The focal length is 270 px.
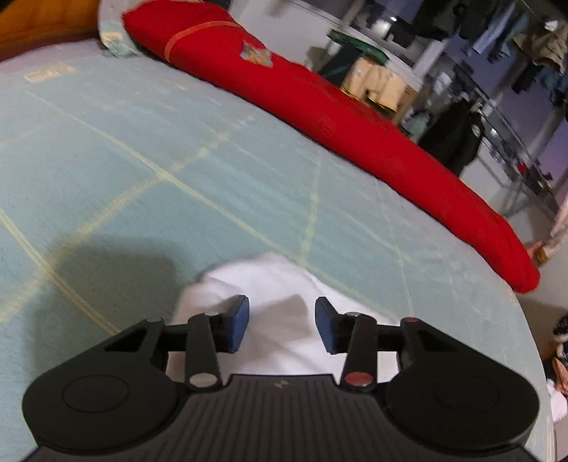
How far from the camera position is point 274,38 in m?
2.00

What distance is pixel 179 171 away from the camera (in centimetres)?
26.6

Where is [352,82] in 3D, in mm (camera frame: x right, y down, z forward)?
(474, -1049, 1521)

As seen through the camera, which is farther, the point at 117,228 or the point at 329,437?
the point at 117,228

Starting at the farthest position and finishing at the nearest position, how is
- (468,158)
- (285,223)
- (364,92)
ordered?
(364,92)
(468,158)
(285,223)

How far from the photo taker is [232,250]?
0.23 meters

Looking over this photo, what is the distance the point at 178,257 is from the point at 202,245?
0.090 feet

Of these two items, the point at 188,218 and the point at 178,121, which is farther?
the point at 178,121

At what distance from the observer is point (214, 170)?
0.987 ft

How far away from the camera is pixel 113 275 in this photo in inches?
6.05

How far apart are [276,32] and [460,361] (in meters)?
2.75

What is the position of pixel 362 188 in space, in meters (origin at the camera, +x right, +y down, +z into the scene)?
(0.160, -0.099, 0.510)

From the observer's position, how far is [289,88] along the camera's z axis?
1.854 feet

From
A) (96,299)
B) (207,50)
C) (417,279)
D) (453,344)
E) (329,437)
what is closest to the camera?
(329,437)

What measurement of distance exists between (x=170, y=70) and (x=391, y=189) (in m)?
0.64

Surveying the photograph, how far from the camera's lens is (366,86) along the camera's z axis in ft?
4.96

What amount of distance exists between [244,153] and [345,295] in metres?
0.24

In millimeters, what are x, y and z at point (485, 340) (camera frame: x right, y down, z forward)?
(382, 194, 361)

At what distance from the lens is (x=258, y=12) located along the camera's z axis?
1.85m

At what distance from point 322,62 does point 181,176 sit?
1887mm

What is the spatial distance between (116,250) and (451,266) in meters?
0.60

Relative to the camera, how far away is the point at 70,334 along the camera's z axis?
11.0cm

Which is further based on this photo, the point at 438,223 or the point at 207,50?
the point at 438,223
